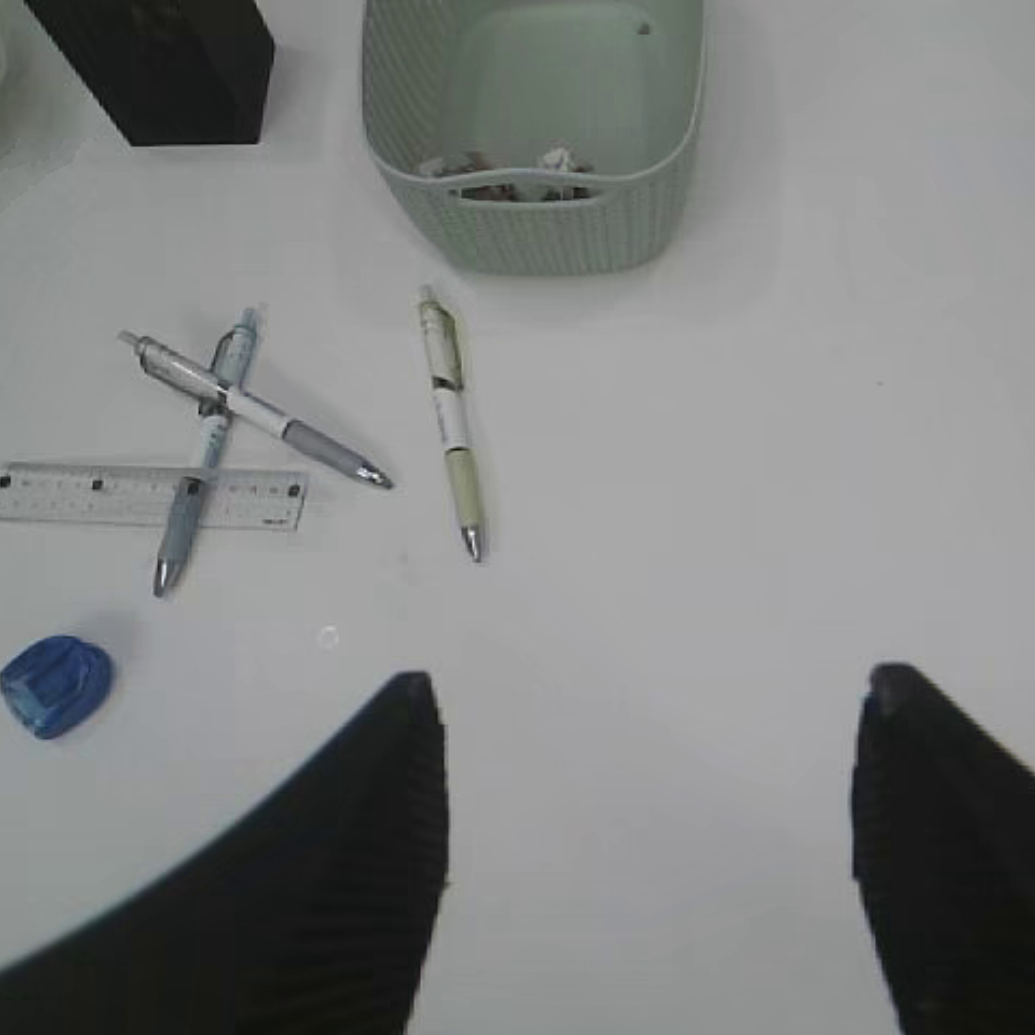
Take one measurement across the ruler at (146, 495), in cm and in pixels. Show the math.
Real size ≈ 2.8 cm
Opposite edges: (145, 525), (147, 469)
Apparent size = √((147 - 145)² + (525 - 469)²) = 56 px
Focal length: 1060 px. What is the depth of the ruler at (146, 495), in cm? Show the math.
Depth = focal length · real size / apparent size = 1060 · 2.8 / 56 = 53.0 cm
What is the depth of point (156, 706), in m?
0.47
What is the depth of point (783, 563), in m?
0.48
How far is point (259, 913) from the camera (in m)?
0.07
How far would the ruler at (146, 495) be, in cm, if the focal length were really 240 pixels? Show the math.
Depth = focal length · real size / apparent size = 240 · 2.8 / 56 = 12.0 cm
